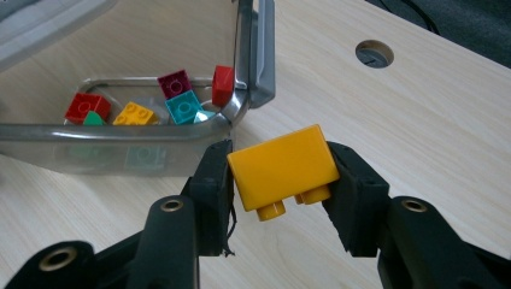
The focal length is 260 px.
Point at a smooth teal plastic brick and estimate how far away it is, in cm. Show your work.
Location: (183, 105)
Edges: (171, 115), (198, 102)
Size in pixels = √((198 − 171)² + (115 − 102)²) = 30 px
Physical size ≈ 3.3 cm
Distance from the camera = focal length × physical size / size in pixels = 260 × 3.3 / 30 = 28.6 cm
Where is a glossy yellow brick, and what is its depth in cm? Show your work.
Location: (282, 169)
Edges: (239, 189), (331, 158)
Size in pixels = √((331 − 239)² + (189 − 158)²) = 97 px
Physical size ≈ 3.2 cm
Distance from the camera = focal length × physical size / size in pixels = 260 × 3.2 / 97 = 8.6 cm
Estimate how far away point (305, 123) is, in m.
0.300
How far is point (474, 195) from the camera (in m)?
0.264
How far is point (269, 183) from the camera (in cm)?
8.4
